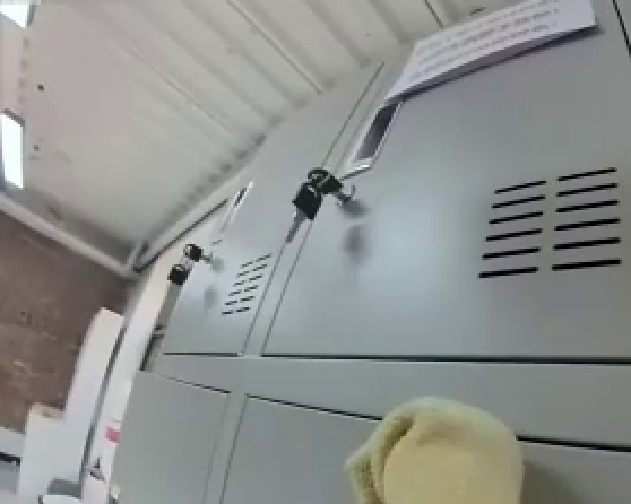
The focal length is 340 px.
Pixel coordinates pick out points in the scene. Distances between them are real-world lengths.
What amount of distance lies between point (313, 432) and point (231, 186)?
106.96 inches

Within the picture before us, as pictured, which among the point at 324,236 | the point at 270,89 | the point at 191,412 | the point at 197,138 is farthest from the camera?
the point at 197,138

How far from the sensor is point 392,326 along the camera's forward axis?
0.176 metres

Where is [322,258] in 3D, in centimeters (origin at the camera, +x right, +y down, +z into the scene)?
(0.5, 0.5, 27.5)

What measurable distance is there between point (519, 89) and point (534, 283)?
0.172 metres

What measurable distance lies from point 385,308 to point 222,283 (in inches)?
11.11

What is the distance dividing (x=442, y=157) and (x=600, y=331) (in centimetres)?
17.1

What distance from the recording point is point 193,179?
10.734 feet

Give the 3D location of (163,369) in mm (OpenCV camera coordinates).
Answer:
(-206, 140, 454)

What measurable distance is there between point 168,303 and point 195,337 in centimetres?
427.4

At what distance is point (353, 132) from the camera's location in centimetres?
38.3

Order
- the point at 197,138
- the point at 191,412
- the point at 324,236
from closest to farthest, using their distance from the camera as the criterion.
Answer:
the point at 324,236
the point at 191,412
the point at 197,138

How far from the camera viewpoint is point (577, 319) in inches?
3.96

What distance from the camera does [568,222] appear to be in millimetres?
128

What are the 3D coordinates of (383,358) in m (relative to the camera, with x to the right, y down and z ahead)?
(0.033, 0.054, 0.171)

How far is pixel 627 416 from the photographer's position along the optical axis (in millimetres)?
68

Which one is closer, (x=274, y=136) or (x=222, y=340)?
(x=222, y=340)

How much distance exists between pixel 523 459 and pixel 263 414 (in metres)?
0.181

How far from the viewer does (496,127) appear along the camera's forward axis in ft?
0.689

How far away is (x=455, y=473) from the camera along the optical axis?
0.066 meters

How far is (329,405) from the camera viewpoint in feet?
0.594

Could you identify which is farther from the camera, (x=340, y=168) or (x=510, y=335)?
(x=340, y=168)

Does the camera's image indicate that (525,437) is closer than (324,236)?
Yes
